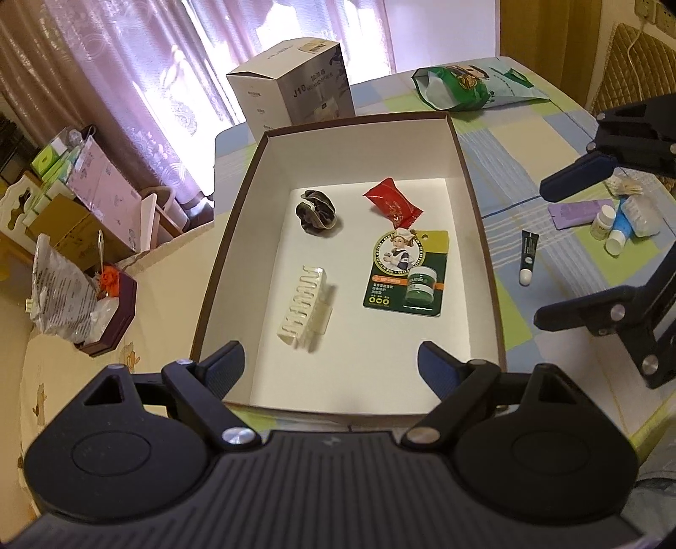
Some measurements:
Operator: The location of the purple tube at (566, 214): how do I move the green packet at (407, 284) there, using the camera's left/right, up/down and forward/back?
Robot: right: 9.6 inches, up: 3.7 inches, forward: 0.1 inches
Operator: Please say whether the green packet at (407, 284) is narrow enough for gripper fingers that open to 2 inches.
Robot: no
